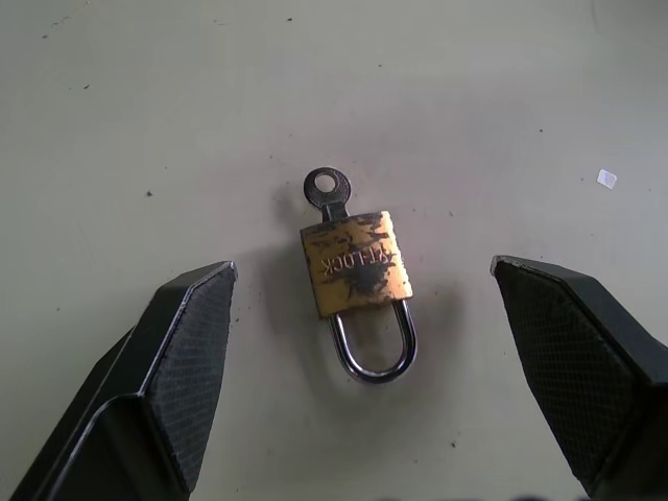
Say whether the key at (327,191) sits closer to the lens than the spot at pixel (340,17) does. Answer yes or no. Yes.
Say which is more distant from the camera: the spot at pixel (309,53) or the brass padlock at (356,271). The spot at pixel (309,53).
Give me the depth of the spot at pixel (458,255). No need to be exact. 11 cm.
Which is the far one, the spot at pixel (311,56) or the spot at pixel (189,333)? The spot at pixel (311,56).
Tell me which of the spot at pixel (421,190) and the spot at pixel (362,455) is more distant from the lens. The spot at pixel (421,190).
